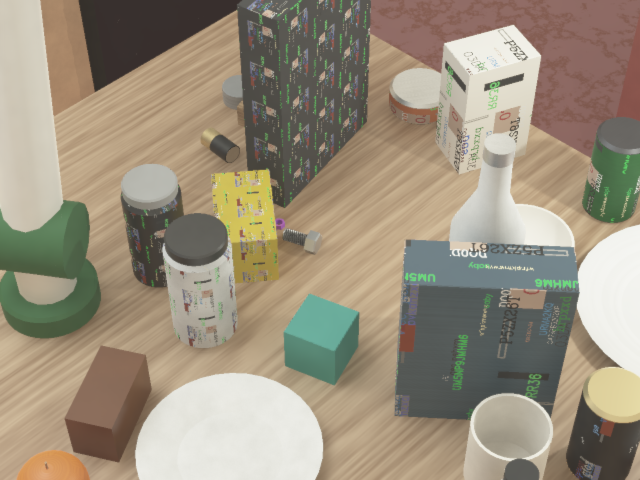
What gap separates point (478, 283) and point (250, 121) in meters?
0.422

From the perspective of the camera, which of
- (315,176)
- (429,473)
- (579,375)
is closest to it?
(429,473)

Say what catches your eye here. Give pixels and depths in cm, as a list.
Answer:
- jar (200, 280): 125.6 cm
- bolt (304, 240): 143.6 cm

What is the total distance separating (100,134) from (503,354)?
67.5 cm

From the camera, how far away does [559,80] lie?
2.830 m

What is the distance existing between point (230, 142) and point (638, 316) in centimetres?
55.5

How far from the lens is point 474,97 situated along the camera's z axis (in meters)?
1.452

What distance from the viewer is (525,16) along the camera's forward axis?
300.7 cm

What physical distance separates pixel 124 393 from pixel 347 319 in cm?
25.0

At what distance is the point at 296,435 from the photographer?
125.0 centimetres

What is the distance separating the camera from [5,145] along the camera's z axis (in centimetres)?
120.8

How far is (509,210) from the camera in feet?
3.855

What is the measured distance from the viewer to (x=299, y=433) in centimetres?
125.1

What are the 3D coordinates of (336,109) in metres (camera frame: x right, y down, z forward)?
(0.021, -0.165, 1.512)

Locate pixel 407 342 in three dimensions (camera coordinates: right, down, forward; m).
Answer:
(0.087, 0.102, 1.188)

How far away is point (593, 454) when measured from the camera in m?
1.179

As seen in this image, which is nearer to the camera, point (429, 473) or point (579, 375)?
point (429, 473)

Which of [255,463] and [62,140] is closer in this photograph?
[255,463]
